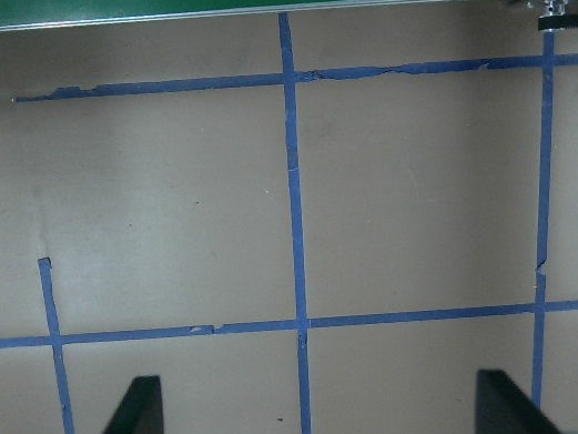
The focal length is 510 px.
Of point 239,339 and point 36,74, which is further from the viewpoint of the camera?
point 239,339

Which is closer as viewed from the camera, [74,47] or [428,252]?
[74,47]

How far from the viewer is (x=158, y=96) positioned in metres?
0.465

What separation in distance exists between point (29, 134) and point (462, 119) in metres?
0.403

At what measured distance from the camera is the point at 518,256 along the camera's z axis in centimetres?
51.2

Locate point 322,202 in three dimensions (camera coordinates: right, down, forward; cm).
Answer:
(3.2, -1.4, 49.3)

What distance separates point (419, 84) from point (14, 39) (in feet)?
1.212

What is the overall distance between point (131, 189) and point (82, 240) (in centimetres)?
7.0

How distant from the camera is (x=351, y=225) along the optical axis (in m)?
0.499

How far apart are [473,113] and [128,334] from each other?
0.398m

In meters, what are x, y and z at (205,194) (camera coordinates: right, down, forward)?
(-0.079, -0.021, 0.488)

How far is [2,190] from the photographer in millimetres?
480

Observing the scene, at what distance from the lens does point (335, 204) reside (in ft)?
1.621

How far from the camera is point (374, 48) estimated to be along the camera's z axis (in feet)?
1.516

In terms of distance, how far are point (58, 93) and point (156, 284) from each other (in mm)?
202

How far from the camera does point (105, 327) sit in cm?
51.5

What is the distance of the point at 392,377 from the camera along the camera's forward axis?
53.7 centimetres

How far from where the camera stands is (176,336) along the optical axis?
1.704 feet

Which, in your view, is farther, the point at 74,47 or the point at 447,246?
the point at 447,246

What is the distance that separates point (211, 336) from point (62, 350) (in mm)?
151

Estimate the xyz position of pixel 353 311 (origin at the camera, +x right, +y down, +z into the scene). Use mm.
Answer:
(64, 94, 519)
